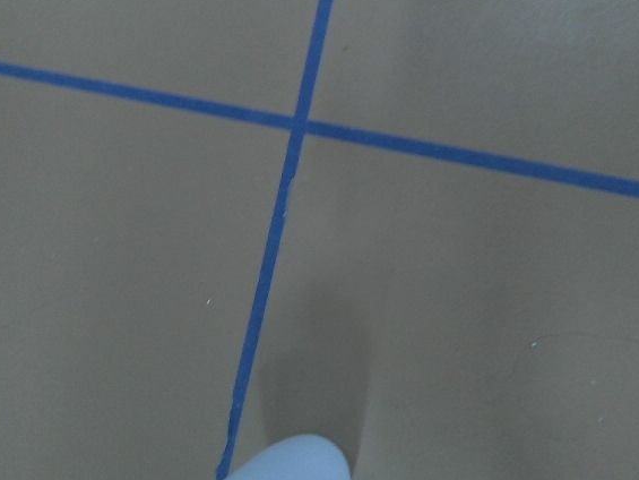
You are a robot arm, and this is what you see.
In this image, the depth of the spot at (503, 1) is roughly 0.326 m.
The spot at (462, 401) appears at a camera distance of 0.335 m.
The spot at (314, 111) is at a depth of 0.359 m.
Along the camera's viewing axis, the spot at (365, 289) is 0.350 m out.
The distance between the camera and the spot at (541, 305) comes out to 0.322 m.
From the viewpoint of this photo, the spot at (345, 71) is 0.353 m away.
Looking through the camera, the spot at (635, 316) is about 0.308 m away.
